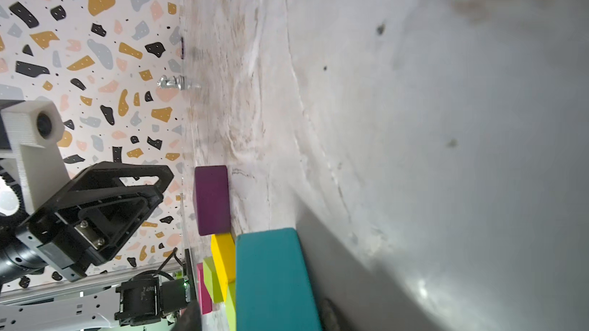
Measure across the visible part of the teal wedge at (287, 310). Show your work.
Actual size ~ 2.8 cm
Opposite edges: (236, 312), (317, 309)
Size in pixels = sqrt((317 - 236)**2 + (312 - 309)**2) = 81 px
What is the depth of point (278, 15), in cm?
11.8
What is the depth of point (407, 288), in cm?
6.3
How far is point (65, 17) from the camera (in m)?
0.507
